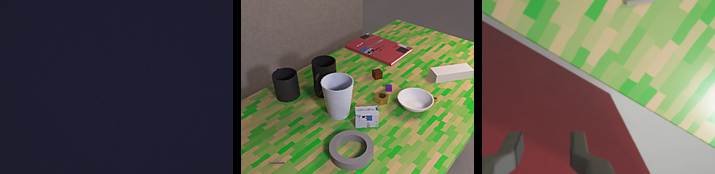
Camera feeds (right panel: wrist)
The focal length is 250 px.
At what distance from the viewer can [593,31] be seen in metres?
0.282

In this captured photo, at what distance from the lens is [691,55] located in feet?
1.018

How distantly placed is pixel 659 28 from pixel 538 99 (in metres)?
0.395

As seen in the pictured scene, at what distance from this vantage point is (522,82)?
63.5 cm

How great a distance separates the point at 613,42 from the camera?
0.950 ft

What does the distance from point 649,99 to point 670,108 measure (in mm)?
34

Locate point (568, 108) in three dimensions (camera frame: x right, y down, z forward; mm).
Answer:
(-83, 61, 668)

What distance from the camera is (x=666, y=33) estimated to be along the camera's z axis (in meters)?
0.295

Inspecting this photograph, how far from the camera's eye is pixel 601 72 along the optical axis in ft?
0.985

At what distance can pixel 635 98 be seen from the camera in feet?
1.049

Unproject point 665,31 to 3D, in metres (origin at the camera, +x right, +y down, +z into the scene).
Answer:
(0.078, -0.065, 0.294)

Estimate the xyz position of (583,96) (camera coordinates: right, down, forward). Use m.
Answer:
(-0.053, 0.033, 0.847)

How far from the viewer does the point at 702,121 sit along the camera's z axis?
347mm

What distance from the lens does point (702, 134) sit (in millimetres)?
355
